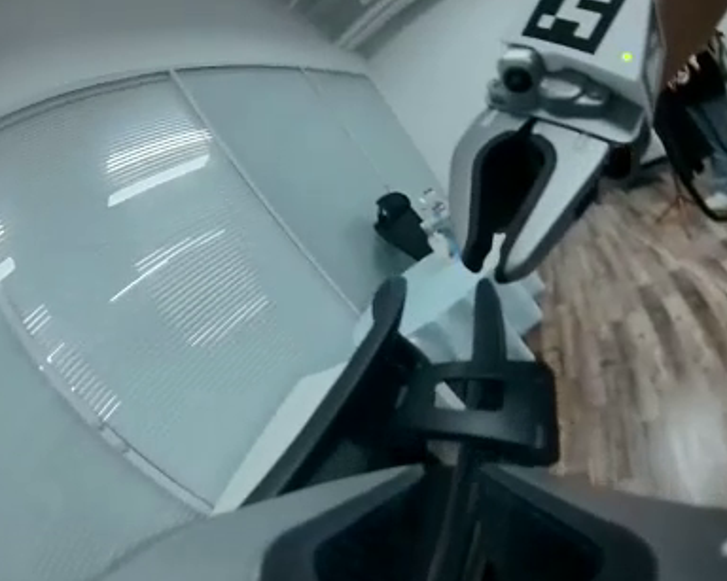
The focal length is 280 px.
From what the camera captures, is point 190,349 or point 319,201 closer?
point 190,349

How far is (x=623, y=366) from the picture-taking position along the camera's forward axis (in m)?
0.923

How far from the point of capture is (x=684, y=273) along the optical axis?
980 millimetres

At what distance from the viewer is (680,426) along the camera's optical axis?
541 millimetres

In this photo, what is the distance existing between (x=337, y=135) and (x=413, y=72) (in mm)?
1499

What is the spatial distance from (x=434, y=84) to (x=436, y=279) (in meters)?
2.684

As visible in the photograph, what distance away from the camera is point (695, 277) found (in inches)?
35.48

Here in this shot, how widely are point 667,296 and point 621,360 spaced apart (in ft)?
1.699

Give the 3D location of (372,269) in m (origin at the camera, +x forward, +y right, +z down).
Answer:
(1.847, 0.052, -0.134)

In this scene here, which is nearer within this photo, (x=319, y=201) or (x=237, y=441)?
(x=237, y=441)

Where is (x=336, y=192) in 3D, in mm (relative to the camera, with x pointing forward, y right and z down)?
(1895, -191, -644)

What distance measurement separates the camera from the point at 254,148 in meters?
1.551

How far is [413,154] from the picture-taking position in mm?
3000

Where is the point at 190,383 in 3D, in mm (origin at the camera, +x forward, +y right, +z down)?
(933, -614, 299)

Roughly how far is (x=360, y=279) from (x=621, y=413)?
4.970 ft

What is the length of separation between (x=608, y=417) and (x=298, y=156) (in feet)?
7.081

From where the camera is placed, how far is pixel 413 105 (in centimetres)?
293.4

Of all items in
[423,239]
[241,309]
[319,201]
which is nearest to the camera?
[241,309]

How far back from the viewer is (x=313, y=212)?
5.508 feet

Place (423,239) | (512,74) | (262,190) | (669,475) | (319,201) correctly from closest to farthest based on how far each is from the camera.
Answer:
(512,74) → (669,475) → (262,190) → (319,201) → (423,239)

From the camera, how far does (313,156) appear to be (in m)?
1.866

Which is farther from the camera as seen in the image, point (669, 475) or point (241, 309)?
point (241, 309)

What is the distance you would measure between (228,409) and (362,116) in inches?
102.18
